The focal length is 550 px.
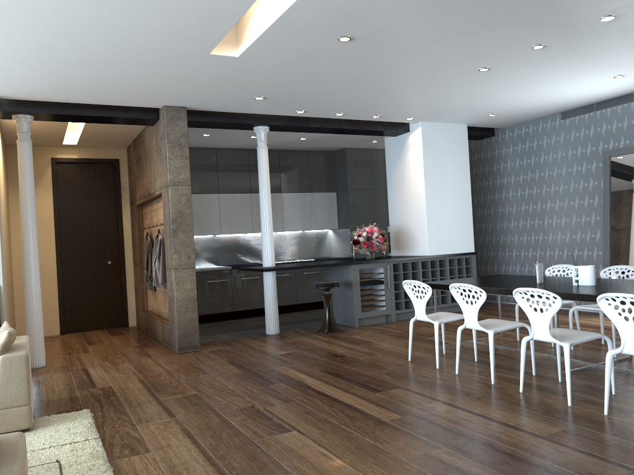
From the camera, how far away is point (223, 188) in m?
9.70

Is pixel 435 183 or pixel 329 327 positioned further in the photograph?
pixel 435 183

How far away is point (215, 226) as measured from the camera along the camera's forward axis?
9607 millimetres

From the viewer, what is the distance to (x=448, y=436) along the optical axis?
3.42 metres

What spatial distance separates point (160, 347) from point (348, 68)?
13.8ft

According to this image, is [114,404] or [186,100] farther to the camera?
[186,100]

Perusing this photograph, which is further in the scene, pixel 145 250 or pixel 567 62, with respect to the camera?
pixel 145 250

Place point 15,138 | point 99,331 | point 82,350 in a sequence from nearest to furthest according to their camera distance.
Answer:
point 82,350, point 15,138, point 99,331

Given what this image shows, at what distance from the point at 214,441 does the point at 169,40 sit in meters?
3.17

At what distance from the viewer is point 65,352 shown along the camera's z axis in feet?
23.5

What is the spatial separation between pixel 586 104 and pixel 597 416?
561 cm

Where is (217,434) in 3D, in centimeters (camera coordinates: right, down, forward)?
(-67, 133, 370)

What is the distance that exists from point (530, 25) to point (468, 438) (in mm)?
3430

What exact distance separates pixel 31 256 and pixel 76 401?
7.45 ft

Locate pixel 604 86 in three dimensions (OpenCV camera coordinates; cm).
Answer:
(362, -190, 692)

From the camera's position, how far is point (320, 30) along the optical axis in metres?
4.52

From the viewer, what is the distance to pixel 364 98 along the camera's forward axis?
6794mm

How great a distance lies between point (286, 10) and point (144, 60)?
162 centimetres

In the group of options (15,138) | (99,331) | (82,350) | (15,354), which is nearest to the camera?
(15,354)

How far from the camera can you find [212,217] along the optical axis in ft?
31.5

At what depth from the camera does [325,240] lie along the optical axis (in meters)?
11.0

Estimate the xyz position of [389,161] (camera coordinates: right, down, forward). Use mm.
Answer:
(1207, -1279, 9185)

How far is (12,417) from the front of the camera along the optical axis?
12.7ft
